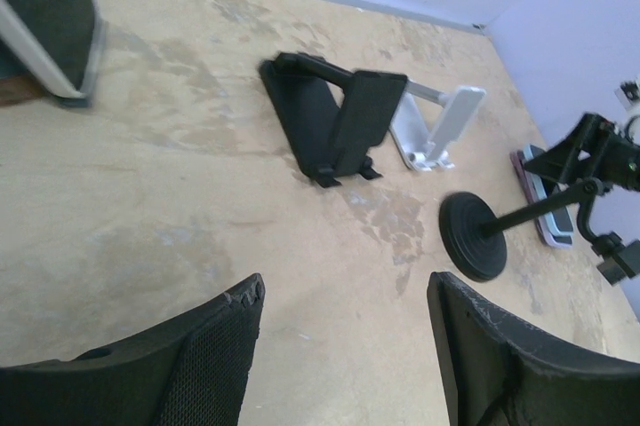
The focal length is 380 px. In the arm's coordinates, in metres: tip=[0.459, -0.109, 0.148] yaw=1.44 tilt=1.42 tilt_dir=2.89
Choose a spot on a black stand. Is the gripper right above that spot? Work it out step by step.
Black stand: pixel (338, 120)
Spot straight below the gripper: (228, 343)
Gap right in the image ≈ 0.029 m
Gap up in the image ≈ 0.158 m
Image right, in the arm's axes = (cos(yaw), sin(yaw)) = (cos(1.44), sin(1.44)) = (0.130, 0.991)
Image up, in the arm's axes = (-sin(yaw), cos(yaw)) = (-0.991, 0.130)
Move = gap right * image right + gap up * image up = 0.029 * (0.130, 0.991) + 0.158 * (-0.991, 0.130) = (-0.153, 0.049) m
New position = tip + move = (0.459, -0.109) + (-0.153, 0.049) = (0.306, -0.060) m
Length of the move = sqrt((-0.153)^2 + 0.049^2) = 0.161 m
Lined up (within 0.02 m)? 0.161 >= 0.02, so no
